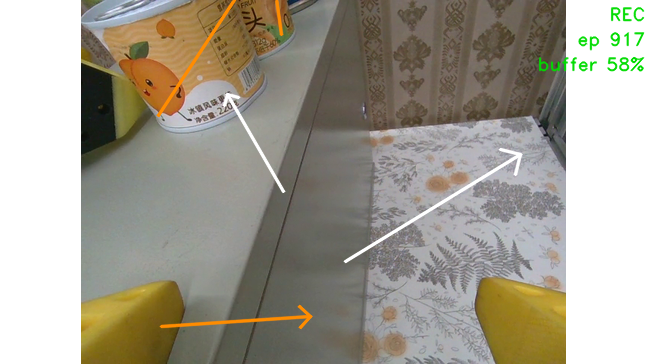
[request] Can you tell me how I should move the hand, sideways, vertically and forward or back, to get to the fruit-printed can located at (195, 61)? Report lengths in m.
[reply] Left: 0.064 meters / up: 0.065 meters / forward: 0.084 meters.
